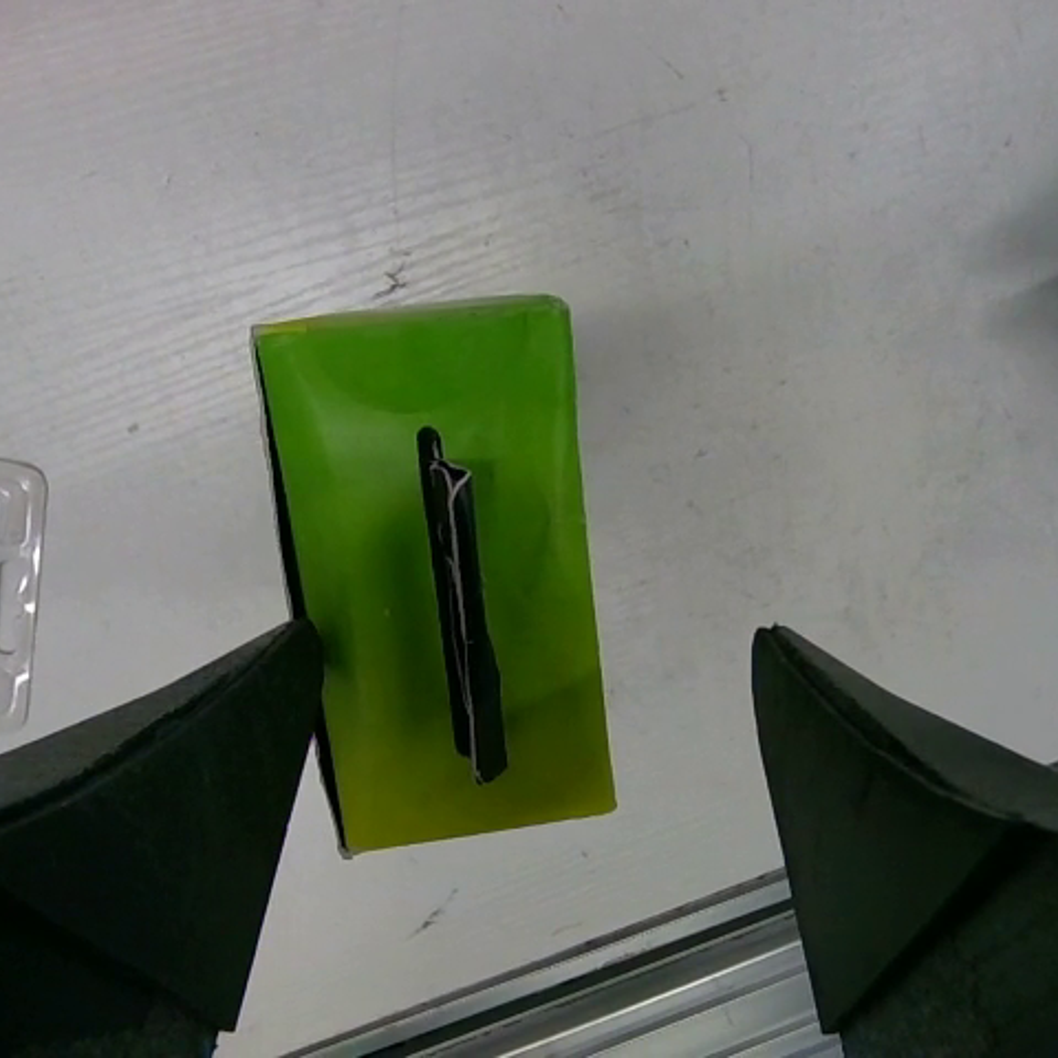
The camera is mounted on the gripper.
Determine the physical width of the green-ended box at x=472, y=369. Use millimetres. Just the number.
52

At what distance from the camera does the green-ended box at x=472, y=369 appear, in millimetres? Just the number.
143

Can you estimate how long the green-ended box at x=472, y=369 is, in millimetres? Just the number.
94

